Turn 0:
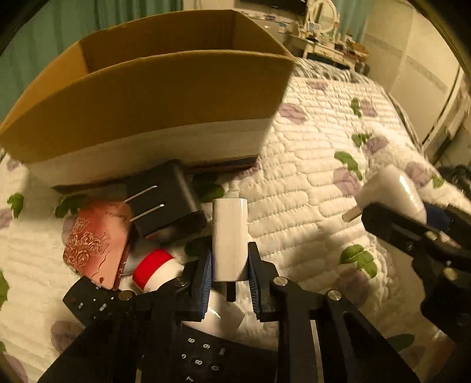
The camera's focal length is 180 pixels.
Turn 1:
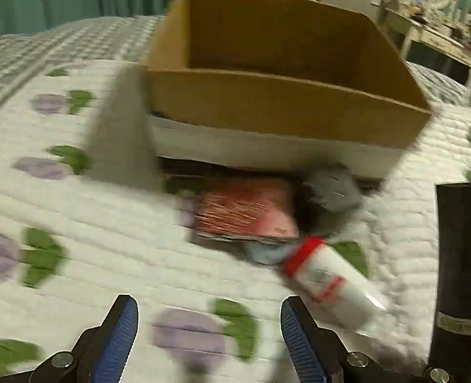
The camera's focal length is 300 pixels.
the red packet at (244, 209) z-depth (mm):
226
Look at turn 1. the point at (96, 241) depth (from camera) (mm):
174
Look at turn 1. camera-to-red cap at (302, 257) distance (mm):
209
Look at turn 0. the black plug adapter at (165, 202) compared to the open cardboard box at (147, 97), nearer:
open cardboard box
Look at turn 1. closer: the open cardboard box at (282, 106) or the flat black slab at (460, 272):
flat black slab
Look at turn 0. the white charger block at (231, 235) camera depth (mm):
107
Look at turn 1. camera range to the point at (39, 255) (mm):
144
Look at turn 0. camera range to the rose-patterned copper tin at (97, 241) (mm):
106
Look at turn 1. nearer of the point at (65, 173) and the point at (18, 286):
point at (18, 286)
